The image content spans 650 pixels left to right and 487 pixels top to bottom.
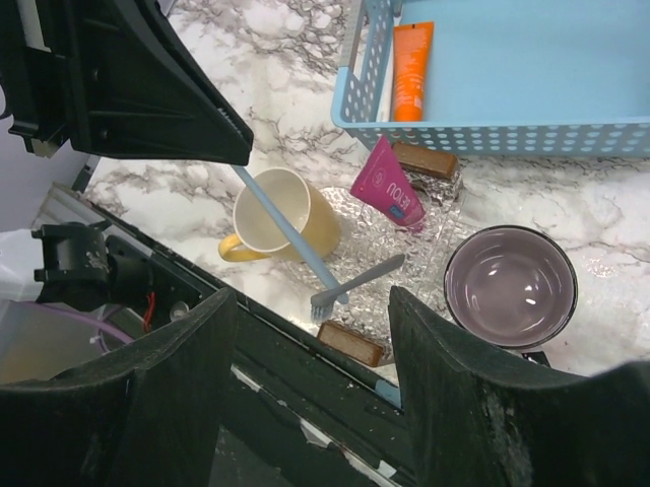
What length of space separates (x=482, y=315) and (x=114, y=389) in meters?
0.347

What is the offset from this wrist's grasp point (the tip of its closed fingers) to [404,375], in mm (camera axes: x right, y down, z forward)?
(28, 18, -34)

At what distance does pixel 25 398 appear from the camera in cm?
4.5

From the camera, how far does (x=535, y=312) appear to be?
0.342 m

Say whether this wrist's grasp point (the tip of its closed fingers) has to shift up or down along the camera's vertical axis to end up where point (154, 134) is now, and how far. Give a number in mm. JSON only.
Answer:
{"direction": "up", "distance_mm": 77}

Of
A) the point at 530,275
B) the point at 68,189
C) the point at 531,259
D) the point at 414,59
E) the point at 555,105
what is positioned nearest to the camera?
the point at 531,259

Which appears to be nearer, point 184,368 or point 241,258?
point 184,368

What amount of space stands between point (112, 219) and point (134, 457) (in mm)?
610

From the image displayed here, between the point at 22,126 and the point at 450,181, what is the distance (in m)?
0.291

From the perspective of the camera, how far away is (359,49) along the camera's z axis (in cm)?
48.3

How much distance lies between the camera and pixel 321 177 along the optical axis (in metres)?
0.469

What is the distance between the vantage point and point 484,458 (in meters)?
0.062

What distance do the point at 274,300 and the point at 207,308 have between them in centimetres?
34.4

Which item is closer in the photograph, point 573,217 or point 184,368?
point 184,368

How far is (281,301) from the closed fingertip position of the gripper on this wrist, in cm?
31.4

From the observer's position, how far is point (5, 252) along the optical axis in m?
0.380

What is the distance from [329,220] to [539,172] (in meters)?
0.205

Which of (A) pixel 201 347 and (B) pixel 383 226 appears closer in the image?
(A) pixel 201 347

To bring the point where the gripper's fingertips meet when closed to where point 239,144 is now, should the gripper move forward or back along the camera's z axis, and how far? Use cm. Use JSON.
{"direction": "forward", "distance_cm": 6.6}

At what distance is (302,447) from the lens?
0.410 meters

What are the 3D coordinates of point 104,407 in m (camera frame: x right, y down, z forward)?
(-0.035, 0.025, 0.061)

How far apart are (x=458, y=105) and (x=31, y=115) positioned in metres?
0.374

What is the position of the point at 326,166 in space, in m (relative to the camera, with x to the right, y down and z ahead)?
(-0.002, -0.094, 0.469)

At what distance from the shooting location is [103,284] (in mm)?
438

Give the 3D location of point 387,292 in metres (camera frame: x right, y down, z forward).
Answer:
(0.060, 0.047, 0.405)

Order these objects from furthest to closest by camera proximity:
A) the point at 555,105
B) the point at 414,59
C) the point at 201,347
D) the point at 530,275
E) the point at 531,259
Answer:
1. the point at 414,59
2. the point at 555,105
3. the point at 530,275
4. the point at 531,259
5. the point at 201,347

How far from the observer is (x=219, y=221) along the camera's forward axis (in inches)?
20.32
